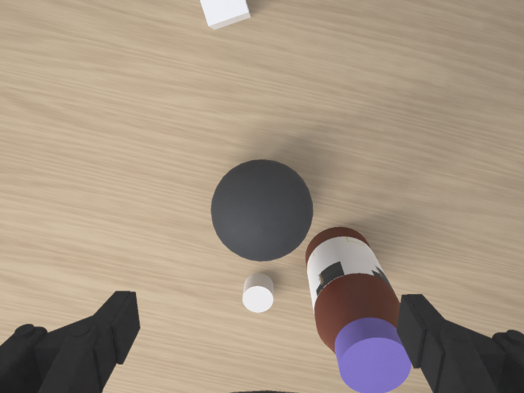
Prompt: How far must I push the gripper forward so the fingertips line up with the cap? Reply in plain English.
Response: The gripper's remaining advance to be level with the cap is 4.0 in.

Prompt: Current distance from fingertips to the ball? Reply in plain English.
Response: Distance from the claw tips to the ball is estimated at 2.6 in.

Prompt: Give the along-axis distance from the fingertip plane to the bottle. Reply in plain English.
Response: For the fingertips to be even with the bottle, the arm must advance 1.5 in.

